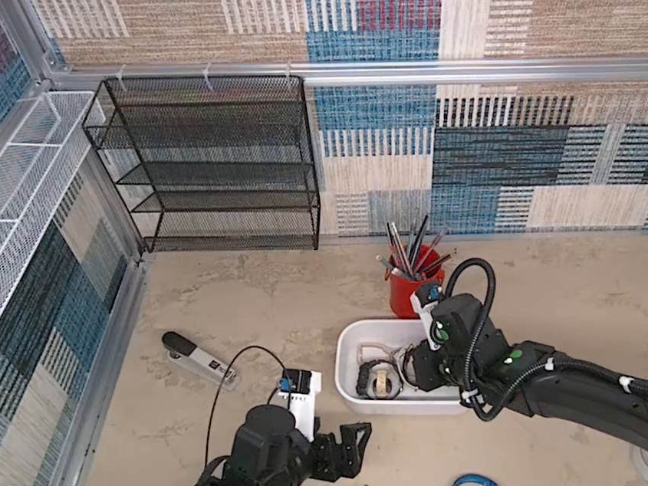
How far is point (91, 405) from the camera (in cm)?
103.9
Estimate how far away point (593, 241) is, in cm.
123.0
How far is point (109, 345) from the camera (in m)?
1.13
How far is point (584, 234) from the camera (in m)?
1.26
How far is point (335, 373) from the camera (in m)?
0.95
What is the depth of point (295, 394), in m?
0.74
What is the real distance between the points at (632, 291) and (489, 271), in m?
0.54
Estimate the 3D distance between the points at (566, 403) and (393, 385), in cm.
42.9
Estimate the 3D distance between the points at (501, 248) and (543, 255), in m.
0.09
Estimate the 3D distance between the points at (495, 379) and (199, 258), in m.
0.77
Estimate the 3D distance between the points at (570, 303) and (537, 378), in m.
0.54
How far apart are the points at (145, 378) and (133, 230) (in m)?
0.27
